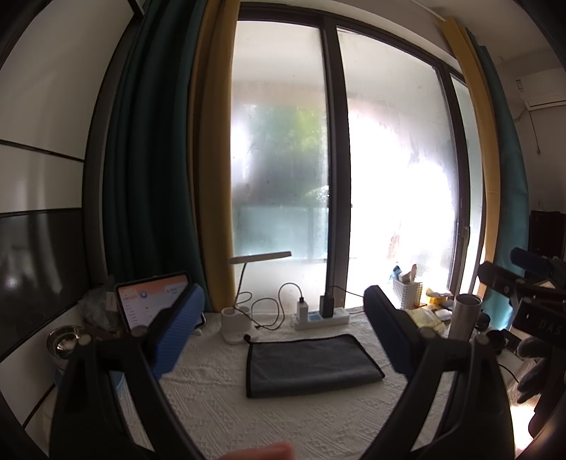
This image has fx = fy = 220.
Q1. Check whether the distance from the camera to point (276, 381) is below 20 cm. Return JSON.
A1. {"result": false}

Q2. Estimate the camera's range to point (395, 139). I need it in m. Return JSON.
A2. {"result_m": 0.839}

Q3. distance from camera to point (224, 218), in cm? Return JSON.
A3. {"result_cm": 62.5}

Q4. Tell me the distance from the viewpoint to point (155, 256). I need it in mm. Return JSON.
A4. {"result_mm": 619}

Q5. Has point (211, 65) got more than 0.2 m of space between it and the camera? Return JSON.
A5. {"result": true}

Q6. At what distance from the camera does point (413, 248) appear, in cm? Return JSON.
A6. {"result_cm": 92.8}

